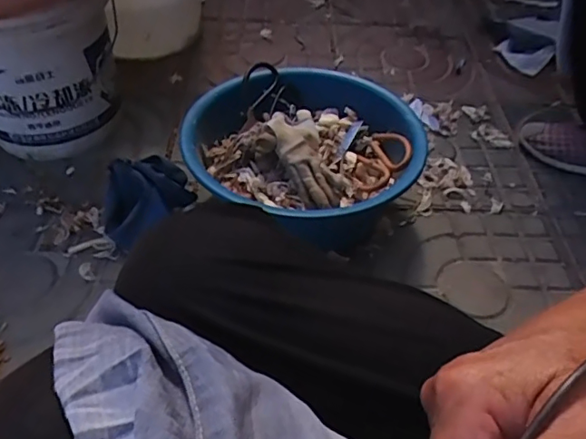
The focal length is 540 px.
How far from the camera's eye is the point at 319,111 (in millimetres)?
857

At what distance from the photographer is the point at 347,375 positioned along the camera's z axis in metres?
0.28

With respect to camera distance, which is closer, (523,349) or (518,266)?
(523,349)

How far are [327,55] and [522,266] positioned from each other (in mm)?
561

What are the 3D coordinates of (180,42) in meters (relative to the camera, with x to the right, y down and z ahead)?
(-0.225, -0.356, 1.076)

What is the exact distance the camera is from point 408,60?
987 mm

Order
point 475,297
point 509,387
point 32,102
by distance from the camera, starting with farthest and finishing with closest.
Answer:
point 32,102 > point 475,297 > point 509,387

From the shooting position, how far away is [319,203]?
2.231 ft

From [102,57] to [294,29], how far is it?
43.5 centimetres

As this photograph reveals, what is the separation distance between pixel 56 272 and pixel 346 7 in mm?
844

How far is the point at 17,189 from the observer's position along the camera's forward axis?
836 millimetres

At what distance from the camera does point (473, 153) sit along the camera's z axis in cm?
87.1

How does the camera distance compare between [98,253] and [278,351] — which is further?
[98,253]

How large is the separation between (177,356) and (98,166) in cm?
69.5

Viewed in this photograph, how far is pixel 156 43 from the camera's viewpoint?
1035mm

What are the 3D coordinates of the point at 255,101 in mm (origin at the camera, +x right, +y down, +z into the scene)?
(-58, -181, 818)

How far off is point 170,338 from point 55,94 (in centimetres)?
66.6

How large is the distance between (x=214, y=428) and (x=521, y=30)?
0.99 m

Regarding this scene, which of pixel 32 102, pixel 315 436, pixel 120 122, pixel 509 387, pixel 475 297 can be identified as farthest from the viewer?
pixel 120 122

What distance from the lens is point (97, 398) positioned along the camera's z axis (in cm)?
22.2

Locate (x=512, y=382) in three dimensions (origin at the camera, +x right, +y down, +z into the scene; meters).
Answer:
(0.081, 0.060, 0.197)

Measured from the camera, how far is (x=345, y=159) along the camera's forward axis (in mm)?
756

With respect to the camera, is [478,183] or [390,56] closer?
[478,183]
